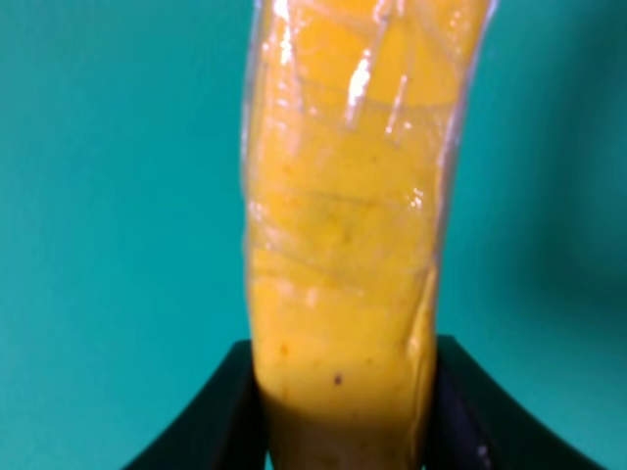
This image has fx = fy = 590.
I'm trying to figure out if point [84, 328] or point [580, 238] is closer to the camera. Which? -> point [580, 238]
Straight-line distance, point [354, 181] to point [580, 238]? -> around 222 mm
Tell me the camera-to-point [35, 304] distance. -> around 331 mm
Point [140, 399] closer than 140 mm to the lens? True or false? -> false
